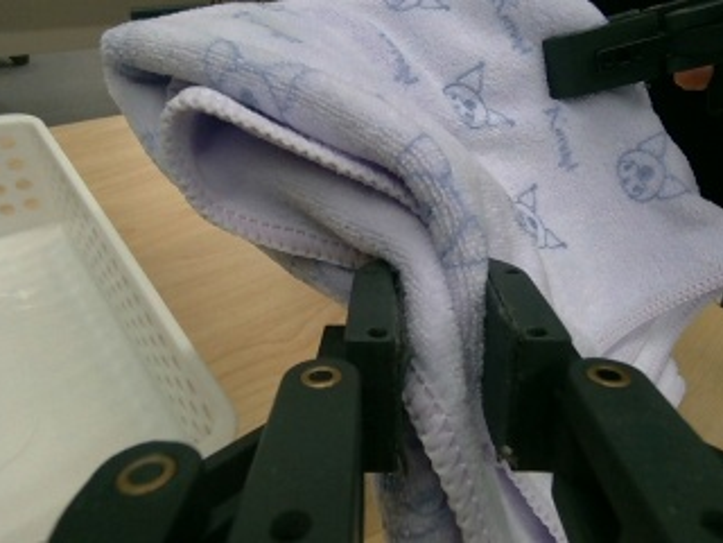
<question>Between the surface at x=71, y=145 and the surface at x=59, y=347, how far is it? Tell me briefly.</question>
<answer>About 24.5 cm.</answer>
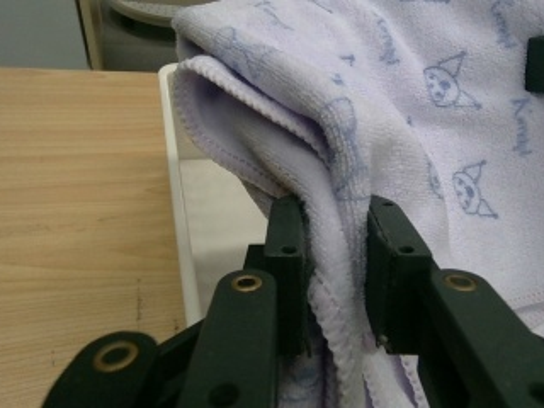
<question>Between the surface at x=116, y=182 and the surface at x=153, y=301, how far is it? Tell me briefly.</question>
<answer>About 10.9 cm.</answer>
